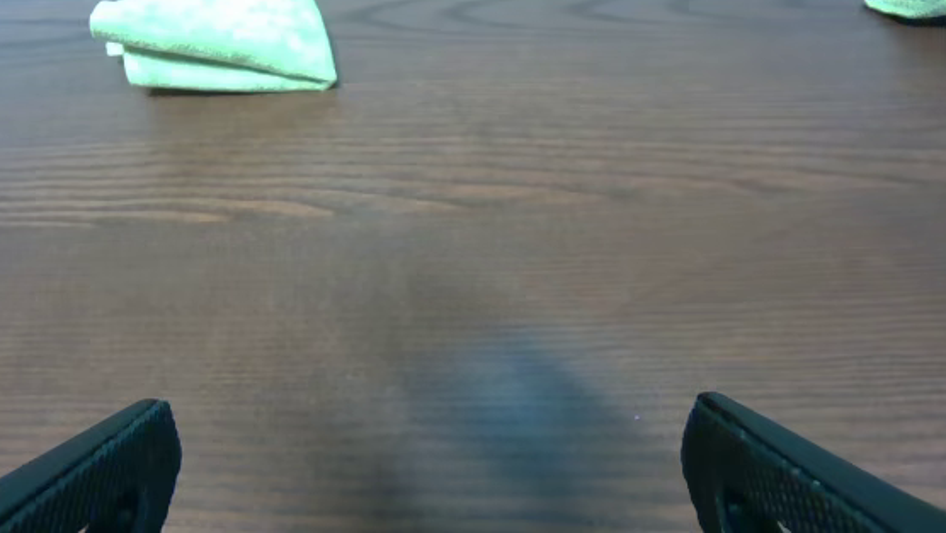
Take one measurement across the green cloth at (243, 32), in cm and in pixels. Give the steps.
True span ≈ 15.2 cm
Opposite edges: (92, 32), (325, 32)
Span in pixels = 325 - 92 = 233 px
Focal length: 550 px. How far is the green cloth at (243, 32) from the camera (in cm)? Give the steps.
Distance from the camera = focal length * true span / span in pixels = 550 * 15.2 / 233 = 35.9 cm
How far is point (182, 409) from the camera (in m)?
0.24
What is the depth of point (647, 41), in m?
0.46
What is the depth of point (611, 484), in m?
0.21
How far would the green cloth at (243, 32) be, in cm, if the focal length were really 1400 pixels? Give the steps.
Distance from the camera = focal length * true span / span in pixels = 1400 * 15.2 / 233 = 91.3 cm
